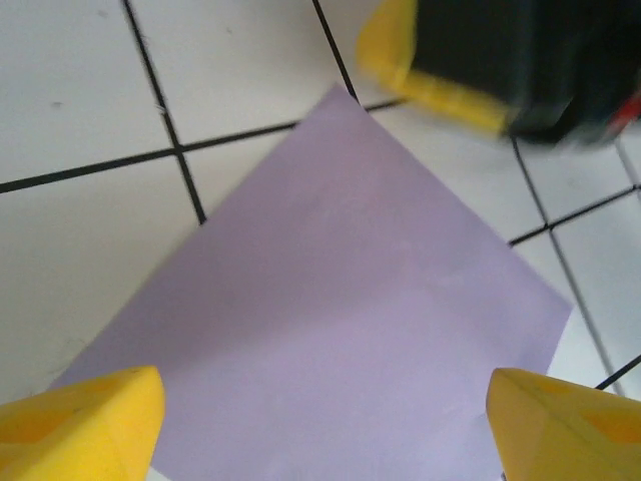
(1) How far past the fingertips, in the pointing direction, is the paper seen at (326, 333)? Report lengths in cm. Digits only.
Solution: 8.1
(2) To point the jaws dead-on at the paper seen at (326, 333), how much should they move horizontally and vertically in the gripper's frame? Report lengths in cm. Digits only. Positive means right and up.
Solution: (0.2, -5.0)
